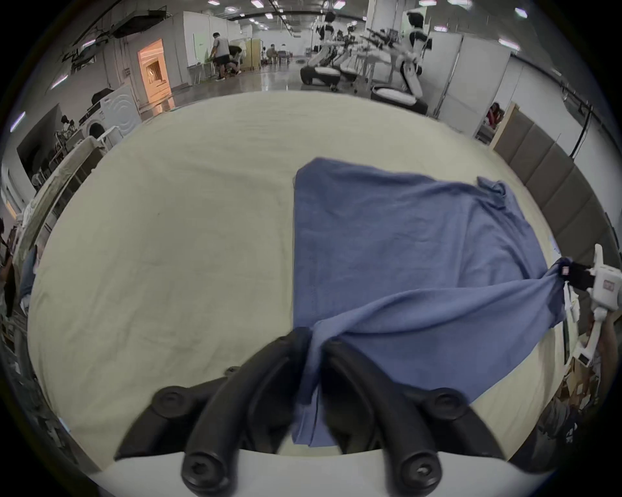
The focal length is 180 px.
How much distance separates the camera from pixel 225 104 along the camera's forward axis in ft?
1.57

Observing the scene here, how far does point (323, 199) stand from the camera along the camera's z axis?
22.4cm

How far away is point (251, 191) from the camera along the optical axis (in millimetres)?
229

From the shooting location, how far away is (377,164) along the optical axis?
11.34 inches

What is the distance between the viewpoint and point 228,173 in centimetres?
24.8

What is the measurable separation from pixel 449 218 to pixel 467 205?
0.08m

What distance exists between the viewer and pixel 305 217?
0.684 ft

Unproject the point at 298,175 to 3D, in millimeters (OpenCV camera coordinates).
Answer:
(-18, -105, 246)

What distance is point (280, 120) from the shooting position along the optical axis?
370mm

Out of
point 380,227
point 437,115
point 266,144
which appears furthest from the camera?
point 437,115

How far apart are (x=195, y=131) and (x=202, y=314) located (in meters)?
0.46

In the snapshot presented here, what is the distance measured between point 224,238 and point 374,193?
195 millimetres

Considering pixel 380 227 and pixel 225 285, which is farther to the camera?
pixel 380 227

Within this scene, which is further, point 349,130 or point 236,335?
point 349,130

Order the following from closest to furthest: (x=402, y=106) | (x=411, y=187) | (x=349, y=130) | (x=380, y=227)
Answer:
1. (x=380, y=227)
2. (x=411, y=187)
3. (x=349, y=130)
4. (x=402, y=106)

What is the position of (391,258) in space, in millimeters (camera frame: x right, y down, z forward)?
(89, 9, 190)

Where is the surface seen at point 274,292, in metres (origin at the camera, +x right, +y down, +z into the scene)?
(-0.034, 0.039, 0.163)

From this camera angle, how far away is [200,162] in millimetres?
266

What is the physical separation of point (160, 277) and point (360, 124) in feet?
1.70

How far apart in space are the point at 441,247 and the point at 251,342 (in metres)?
0.24

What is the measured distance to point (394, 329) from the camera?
151mm

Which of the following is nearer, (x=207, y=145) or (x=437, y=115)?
(x=207, y=145)

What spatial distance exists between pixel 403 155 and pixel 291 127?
249 mm
